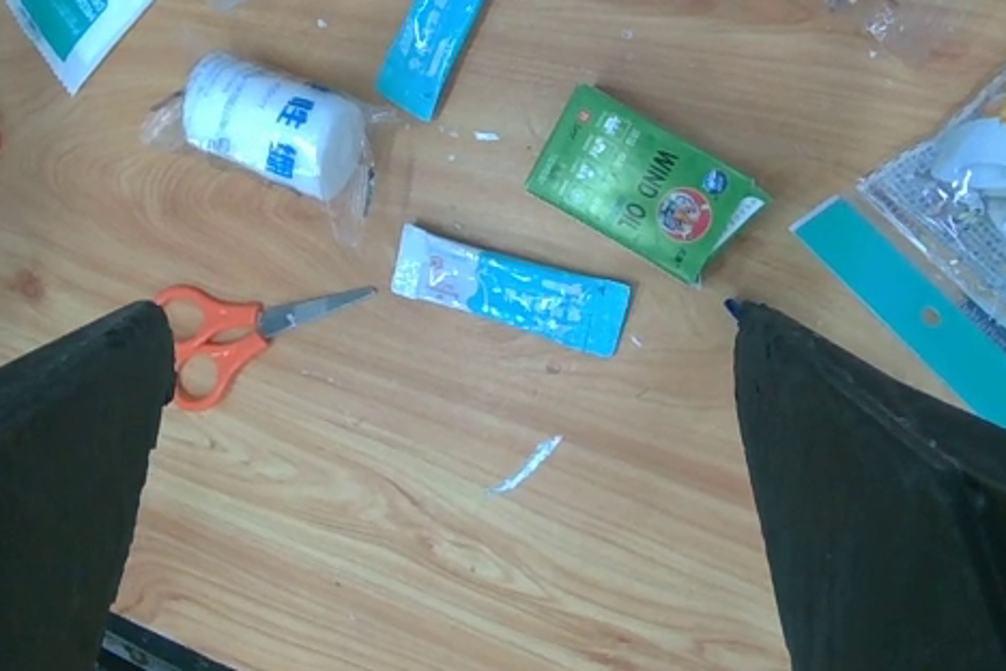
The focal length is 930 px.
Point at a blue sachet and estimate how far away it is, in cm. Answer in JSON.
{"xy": [512, 291], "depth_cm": 28.8}
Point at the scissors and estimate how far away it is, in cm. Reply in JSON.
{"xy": [224, 327], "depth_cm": 32.9}
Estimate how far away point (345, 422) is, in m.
0.32
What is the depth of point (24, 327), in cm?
36.3
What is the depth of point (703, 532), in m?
0.28
